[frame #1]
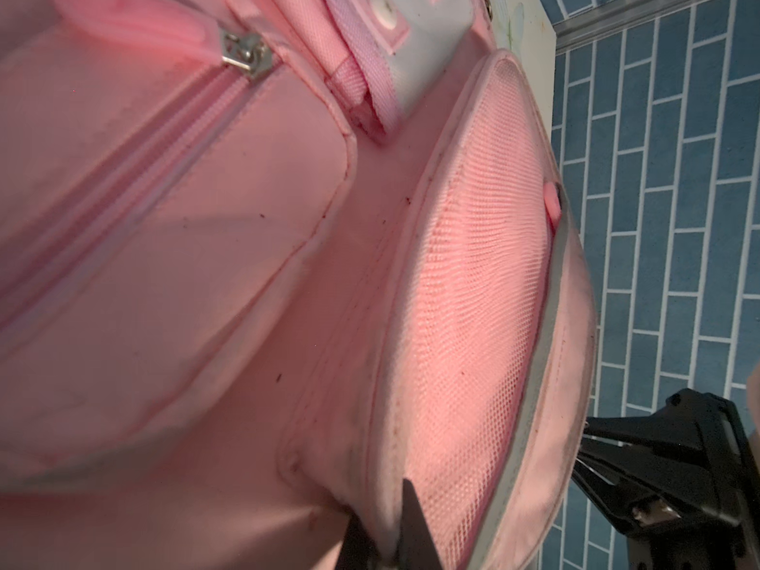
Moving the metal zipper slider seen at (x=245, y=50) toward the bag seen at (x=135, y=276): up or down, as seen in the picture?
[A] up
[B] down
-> B
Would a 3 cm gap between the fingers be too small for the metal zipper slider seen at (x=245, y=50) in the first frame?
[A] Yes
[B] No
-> B
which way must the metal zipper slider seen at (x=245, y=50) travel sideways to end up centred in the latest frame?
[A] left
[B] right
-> B
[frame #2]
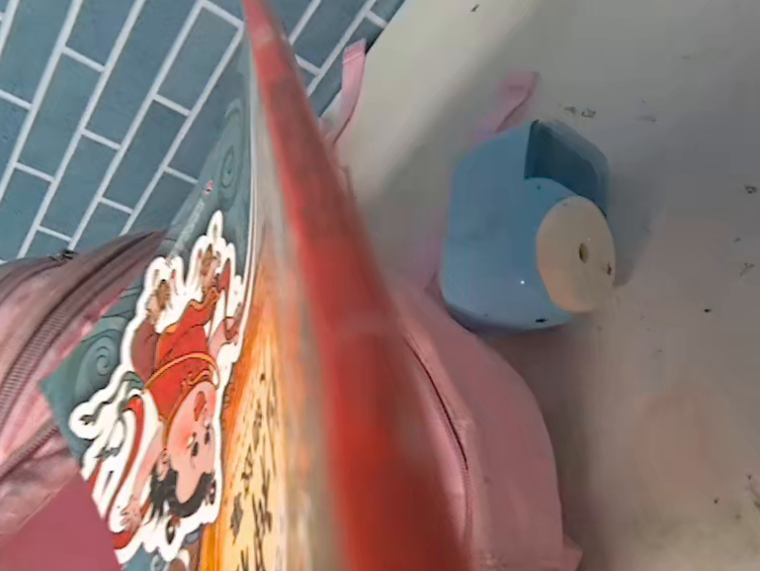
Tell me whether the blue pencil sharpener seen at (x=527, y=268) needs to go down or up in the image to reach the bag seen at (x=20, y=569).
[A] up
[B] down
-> B
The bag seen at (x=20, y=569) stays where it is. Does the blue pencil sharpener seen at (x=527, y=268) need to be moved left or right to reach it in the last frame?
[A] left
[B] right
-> A
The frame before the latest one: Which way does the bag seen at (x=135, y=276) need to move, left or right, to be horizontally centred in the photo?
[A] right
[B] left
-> A
